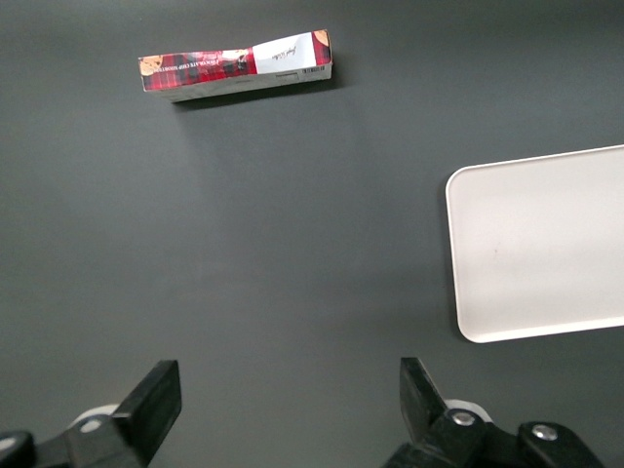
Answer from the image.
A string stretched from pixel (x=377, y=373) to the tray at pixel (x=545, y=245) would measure 12.4 inches.
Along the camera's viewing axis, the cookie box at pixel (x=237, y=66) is 17.6 inches out.
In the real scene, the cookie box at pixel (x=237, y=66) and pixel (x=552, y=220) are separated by 19.0 inches, point to point.
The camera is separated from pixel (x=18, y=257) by 22.7 inches.
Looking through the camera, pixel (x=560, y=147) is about 21.0 inches away.
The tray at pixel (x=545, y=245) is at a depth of 21.7 inches.
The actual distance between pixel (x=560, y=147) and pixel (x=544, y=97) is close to 2.9 inches.
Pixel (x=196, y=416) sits 23.7 inches from the camera.
